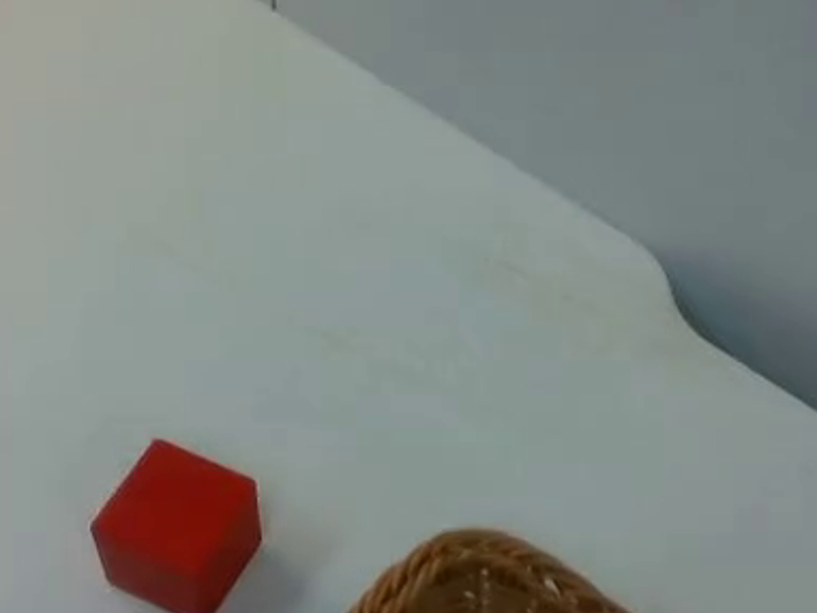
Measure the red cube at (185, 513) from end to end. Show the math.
True size ≈ 6.3 cm
Edge pixels: (143, 597), (212, 461)
Size in pixels = √((212 − 143)² + (597 − 461)²) = 153 px
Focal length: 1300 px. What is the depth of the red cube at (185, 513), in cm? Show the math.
Depth = focal length × true size / size in pixels = 1300 × 6.3 / 153 = 53.5 cm
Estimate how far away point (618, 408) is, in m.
0.605
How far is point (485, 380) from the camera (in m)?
0.613
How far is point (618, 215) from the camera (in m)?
0.662
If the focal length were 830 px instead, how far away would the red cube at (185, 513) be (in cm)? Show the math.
Depth = focal length × true size / size in pixels = 830 × 6.3 / 153 = 34.2 cm
